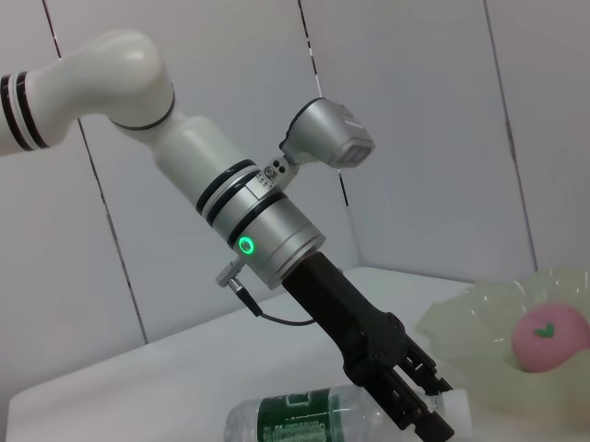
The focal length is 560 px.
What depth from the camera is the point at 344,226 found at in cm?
103.3

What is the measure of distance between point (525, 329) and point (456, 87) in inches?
13.12

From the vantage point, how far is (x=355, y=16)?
840 mm

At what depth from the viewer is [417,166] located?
81.9 centimetres

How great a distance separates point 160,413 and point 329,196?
0.523 m

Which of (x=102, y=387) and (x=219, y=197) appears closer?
(x=219, y=197)

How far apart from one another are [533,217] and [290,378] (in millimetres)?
337

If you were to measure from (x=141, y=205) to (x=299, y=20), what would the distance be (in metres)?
0.414

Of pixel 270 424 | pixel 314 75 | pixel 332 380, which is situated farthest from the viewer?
pixel 314 75

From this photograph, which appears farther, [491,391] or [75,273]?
[75,273]

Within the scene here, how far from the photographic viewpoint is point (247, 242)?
1.327 ft

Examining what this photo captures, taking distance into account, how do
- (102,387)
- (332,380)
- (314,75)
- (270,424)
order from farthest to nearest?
1. (314,75)
2. (102,387)
3. (332,380)
4. (270,424)

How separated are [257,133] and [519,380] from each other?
646 millimetres

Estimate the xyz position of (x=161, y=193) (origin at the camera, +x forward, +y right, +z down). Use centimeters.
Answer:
(90.0, -22.4, -4.6)

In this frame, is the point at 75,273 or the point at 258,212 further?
the point at 75,273

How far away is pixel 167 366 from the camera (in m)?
0.757

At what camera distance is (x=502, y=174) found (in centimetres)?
67.8

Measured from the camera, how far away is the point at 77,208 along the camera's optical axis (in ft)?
2.796

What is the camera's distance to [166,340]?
884 mm

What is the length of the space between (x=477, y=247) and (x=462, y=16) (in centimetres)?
29.7

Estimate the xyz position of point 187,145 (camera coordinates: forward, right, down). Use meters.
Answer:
(0.417, -0.085, -0.057)

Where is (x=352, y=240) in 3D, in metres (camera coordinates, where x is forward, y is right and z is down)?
(1.042, 0.096, 0.035)

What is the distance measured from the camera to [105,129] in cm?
85.9
